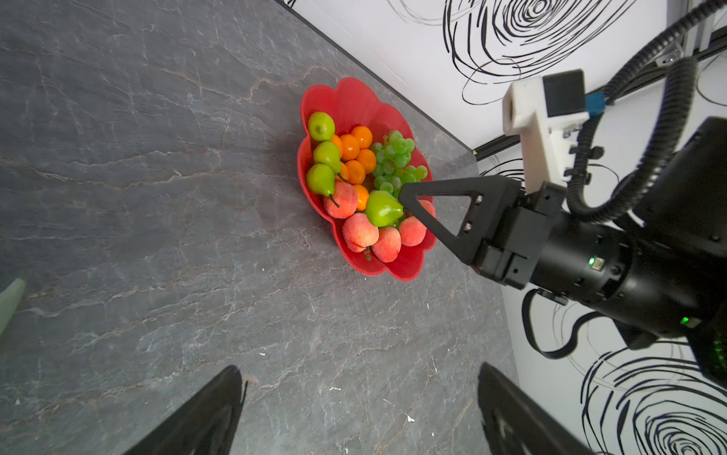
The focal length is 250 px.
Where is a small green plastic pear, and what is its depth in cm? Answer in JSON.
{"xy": [383, 208], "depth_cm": 31.1}
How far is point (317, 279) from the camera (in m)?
0.290
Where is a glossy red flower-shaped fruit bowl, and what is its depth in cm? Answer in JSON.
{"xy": [405, 272], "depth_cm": 32.9}
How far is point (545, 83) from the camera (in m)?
0.185
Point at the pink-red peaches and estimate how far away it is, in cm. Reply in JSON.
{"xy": [360, 234], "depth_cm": 29.1}
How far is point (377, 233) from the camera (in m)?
0.302
